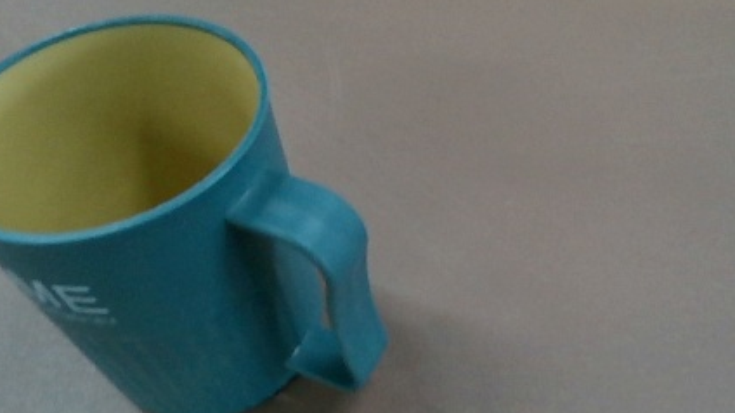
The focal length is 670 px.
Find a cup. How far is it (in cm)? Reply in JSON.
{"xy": [113, 165], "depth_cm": 21.4}
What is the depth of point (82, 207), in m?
0.21
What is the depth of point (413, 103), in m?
0.31
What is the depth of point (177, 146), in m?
0.21
